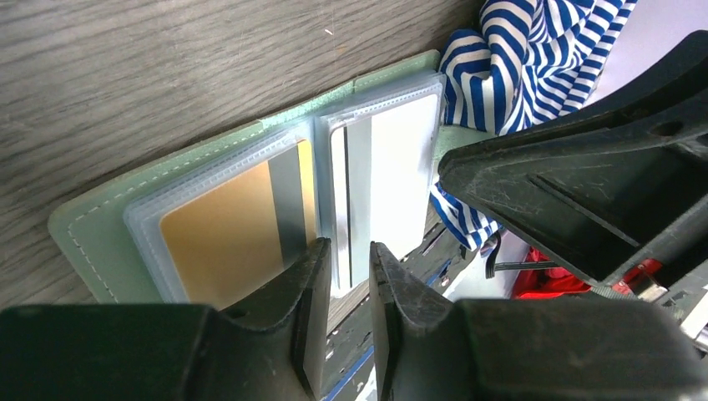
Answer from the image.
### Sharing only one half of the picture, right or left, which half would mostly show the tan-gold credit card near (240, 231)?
left

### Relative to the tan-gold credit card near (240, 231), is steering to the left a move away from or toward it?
toward

